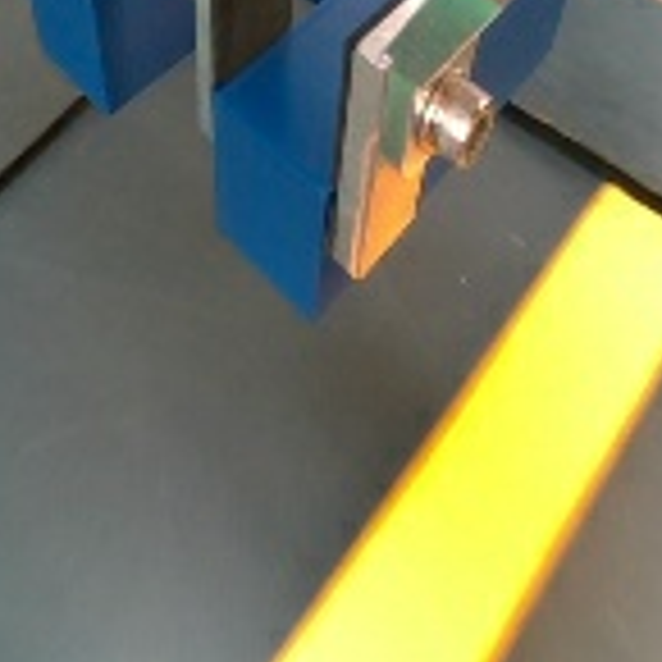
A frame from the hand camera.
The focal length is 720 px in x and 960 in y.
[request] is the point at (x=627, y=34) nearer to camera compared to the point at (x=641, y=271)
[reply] nope
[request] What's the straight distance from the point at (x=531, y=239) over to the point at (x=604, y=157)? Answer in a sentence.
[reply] The point at (x=604, y=157) lies at a distance from the point at (x=531, y=239) of about 0.038 metres.
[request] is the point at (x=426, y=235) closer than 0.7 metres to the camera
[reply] yep
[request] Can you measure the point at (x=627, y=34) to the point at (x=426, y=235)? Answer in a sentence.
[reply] The actual distance between the point at (x=627, y=34) and the point at (x=426, y=235) is close to 0.095 metres.
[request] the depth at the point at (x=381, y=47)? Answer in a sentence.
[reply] Along the camera's viewing axis, the point at (x=381, y=47) is 0.114 metres out.
